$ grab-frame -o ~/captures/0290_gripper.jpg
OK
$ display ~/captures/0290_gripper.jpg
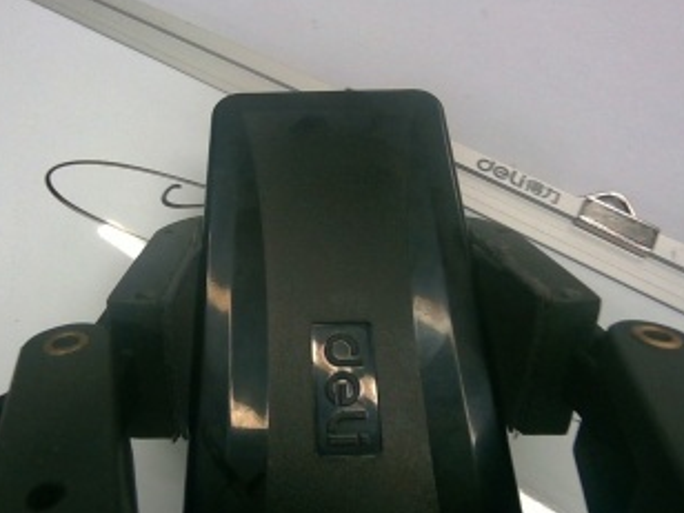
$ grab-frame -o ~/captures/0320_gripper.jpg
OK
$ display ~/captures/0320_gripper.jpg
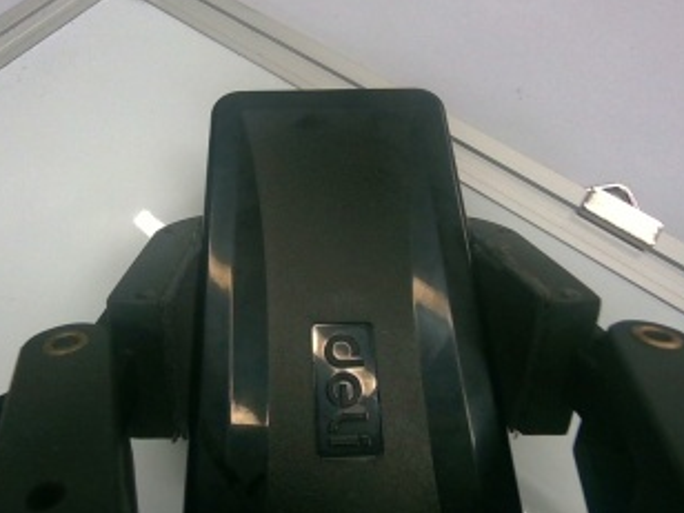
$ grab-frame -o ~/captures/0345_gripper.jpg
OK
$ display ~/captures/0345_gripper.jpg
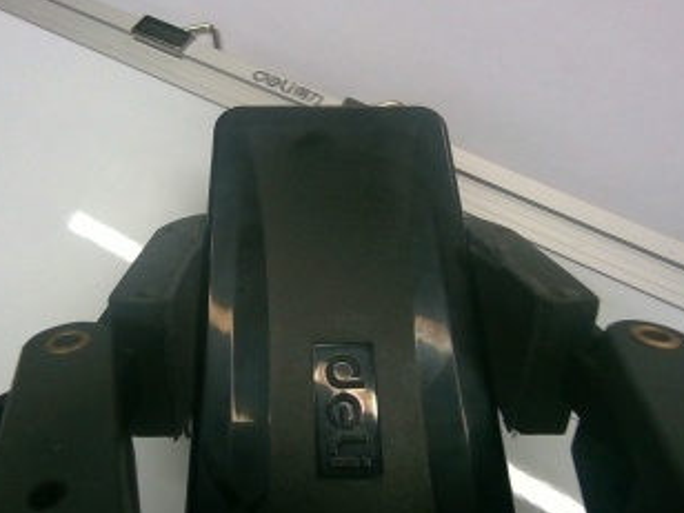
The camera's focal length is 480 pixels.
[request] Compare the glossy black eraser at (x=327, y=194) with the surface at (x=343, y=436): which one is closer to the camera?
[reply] the surface at (x=343, y=436)
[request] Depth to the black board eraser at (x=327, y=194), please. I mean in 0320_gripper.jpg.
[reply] 89 millimeters
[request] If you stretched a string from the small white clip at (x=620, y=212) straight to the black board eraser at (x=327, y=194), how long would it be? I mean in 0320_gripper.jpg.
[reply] 80 millimeters
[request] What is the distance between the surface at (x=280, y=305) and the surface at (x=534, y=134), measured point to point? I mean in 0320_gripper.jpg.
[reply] 110 millimeters
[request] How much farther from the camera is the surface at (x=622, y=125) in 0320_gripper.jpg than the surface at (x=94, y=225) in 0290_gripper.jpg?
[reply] 38 millimeters
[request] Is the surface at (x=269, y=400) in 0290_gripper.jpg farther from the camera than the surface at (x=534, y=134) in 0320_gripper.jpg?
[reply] no
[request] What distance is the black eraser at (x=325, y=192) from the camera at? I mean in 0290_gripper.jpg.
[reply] 90 millimeters
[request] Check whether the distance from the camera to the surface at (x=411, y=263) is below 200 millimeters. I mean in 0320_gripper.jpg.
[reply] yes
